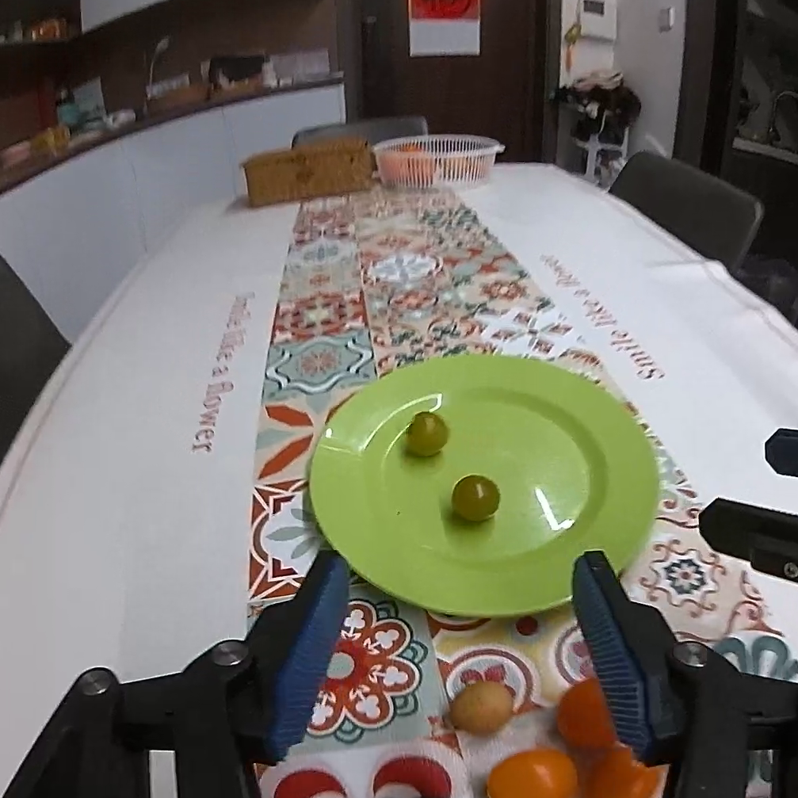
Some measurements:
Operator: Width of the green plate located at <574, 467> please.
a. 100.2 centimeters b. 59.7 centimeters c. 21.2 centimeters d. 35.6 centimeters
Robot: c.
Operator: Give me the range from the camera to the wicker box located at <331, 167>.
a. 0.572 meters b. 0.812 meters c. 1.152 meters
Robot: b.
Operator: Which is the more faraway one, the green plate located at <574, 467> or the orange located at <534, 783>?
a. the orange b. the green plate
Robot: b.
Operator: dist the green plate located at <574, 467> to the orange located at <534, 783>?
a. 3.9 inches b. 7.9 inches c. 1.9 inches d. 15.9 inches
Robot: b.
